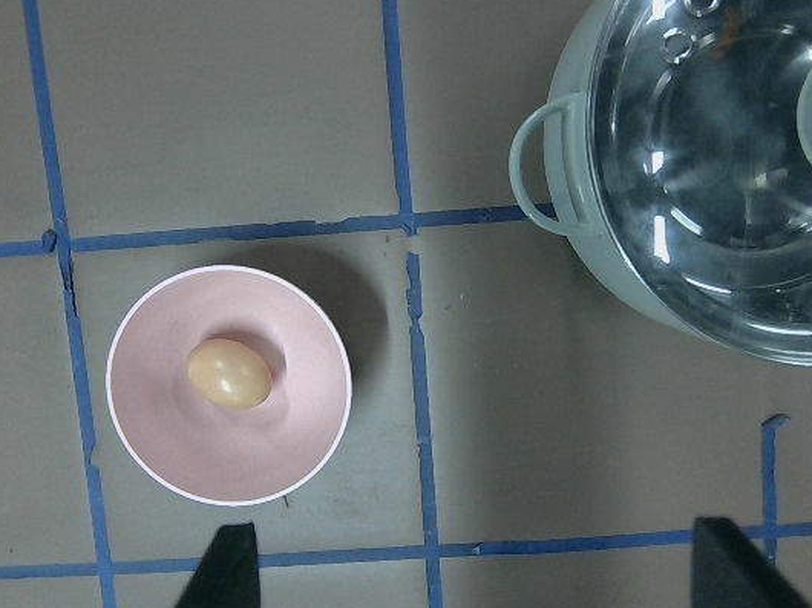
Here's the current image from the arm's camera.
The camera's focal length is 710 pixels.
Is the egg sitting left or right of the fingertips?
left
How far back from the lens is the egg (inches)?
about 18.0 inches
